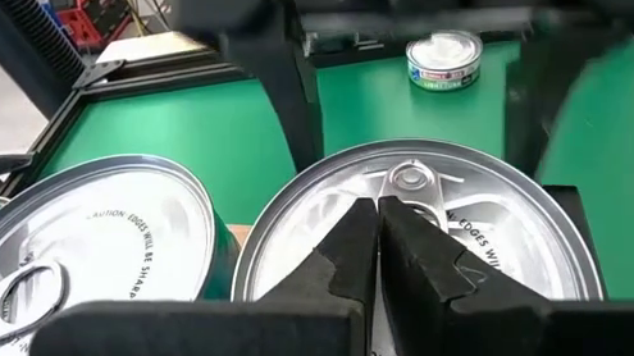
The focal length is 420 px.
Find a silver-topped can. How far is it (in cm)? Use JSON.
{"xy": [434, 67], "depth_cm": 36.2}
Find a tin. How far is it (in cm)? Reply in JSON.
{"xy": [478, 196], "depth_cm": 11.7}
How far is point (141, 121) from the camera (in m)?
0.416
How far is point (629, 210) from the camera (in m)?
0.274
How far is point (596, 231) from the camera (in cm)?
27.0
